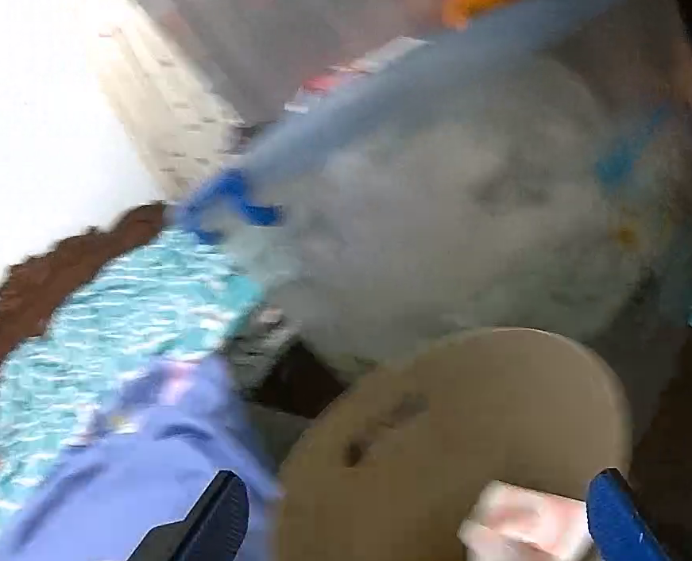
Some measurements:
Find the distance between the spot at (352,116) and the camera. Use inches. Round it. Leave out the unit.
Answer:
11
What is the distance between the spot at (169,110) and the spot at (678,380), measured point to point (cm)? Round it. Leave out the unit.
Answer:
210
